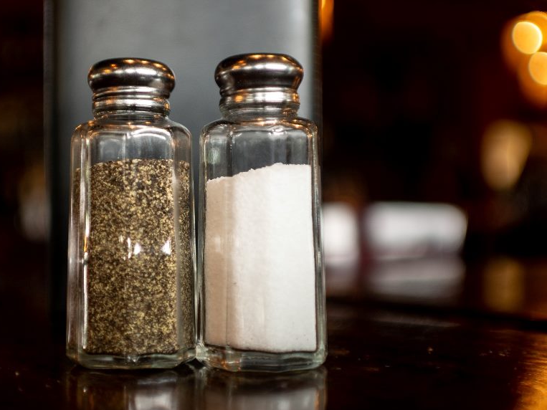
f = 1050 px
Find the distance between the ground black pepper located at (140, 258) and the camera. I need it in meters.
0.340 meters from the camera.

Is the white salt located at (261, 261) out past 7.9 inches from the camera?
yes

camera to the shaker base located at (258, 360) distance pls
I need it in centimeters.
Close to 33.4 centimeters.

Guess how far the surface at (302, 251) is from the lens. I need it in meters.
About 0.342 meters from the camera.

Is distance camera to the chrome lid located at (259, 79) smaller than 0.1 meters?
no

